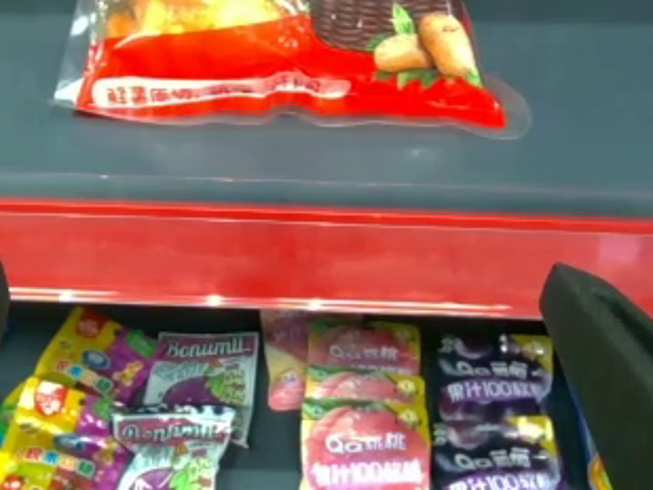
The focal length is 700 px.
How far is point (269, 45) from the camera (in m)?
0.278
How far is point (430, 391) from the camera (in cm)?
68.4
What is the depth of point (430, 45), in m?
0.276
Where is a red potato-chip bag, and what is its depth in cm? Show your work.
Position in the image: (250, 20)
Edge pixels: (77, 15), (470, 29)
Size in pixels = sqrt((470 - 77)^2 + (29 - 15)^2) = 393 px
Actual size: about 16.4 cm
Depth = focal length * actual size / size in pixels = 700 * 16.4 / 393 = 29.2 cm
